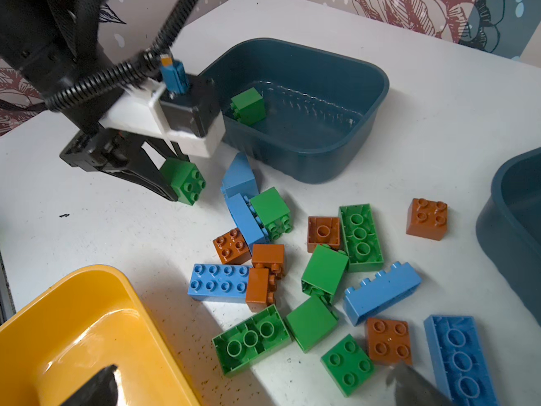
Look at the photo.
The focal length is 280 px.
**Question:** Are the fingertips left or right of the brown square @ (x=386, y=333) from this viewpoint?
**Answer:** Left.

**Question:** In which direction, left or right, would the yellow tray @ (x=85, y=327) need to slide to be horizontally centred in this wrist-camera image?
**Answer:** Right.

**Question:** Is the straight-line distance from the robot's fingertips to the light blue brick @ (x=217, y=283) at most 400 millimeters? (yes/no)
**Answer:** Yes.

